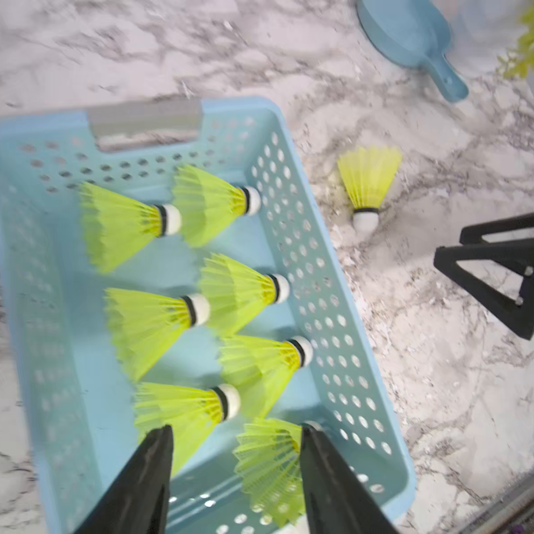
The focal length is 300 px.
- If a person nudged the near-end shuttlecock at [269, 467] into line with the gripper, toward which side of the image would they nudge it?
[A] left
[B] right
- A
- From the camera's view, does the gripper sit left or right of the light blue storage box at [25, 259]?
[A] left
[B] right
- B
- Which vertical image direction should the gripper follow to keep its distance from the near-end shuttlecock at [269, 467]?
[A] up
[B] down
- A
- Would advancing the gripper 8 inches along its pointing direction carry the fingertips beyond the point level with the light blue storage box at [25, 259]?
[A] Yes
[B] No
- A
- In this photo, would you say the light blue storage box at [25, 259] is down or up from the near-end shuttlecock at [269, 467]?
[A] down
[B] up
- B
